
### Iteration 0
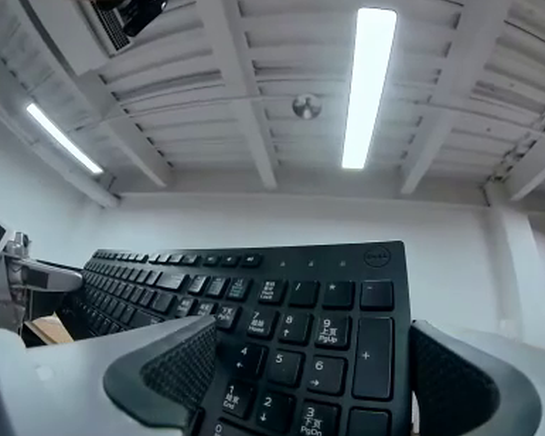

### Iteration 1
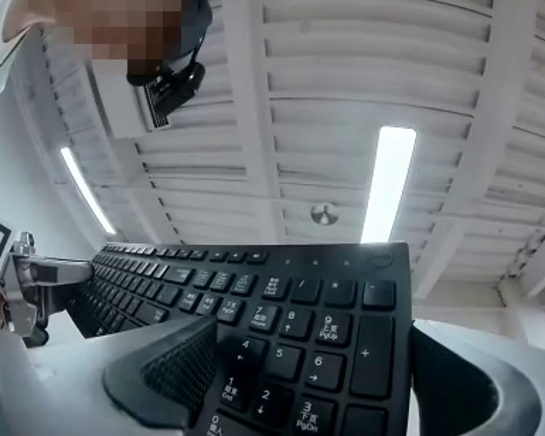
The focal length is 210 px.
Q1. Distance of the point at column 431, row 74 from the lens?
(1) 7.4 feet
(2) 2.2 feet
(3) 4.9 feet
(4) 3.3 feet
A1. 4

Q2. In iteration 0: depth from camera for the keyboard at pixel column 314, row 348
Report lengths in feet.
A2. 0.3 feet.

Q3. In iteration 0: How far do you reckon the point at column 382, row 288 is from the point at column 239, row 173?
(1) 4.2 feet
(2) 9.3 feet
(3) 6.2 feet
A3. 2

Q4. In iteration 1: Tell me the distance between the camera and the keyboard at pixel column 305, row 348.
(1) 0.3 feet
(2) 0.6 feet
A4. 1

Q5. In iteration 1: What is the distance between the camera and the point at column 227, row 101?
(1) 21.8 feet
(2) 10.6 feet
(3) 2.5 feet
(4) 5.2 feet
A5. 4

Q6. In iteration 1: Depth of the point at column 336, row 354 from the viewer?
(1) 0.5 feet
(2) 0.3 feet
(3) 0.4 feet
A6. 2

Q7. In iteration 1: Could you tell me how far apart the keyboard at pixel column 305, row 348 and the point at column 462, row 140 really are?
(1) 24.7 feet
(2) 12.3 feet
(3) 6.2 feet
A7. 3

